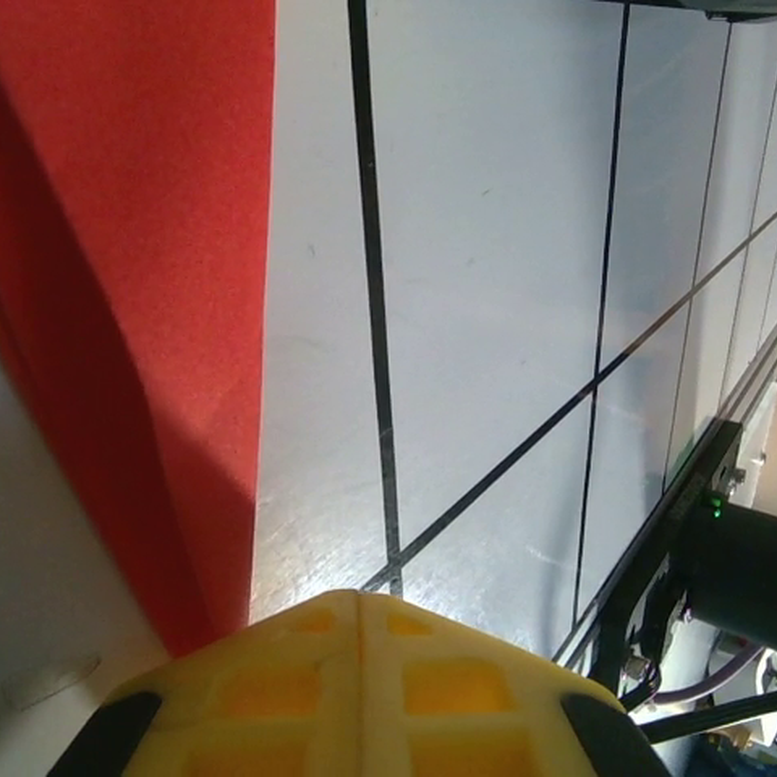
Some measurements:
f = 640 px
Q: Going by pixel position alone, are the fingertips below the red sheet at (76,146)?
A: yes
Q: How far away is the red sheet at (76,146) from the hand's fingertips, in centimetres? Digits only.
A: 7.2
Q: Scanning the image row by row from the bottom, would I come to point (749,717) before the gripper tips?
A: yes
